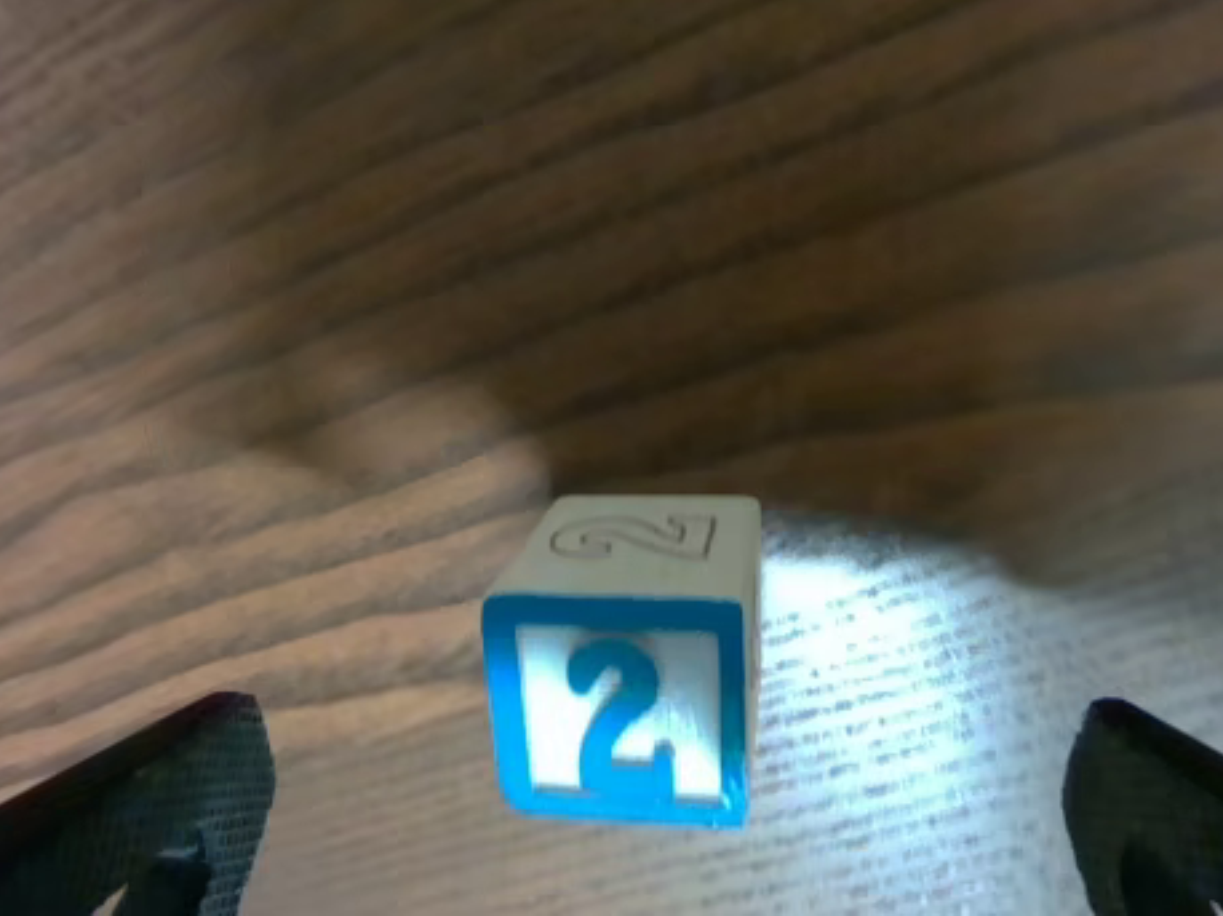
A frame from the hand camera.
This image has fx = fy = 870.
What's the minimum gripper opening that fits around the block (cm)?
3.0 centimeters
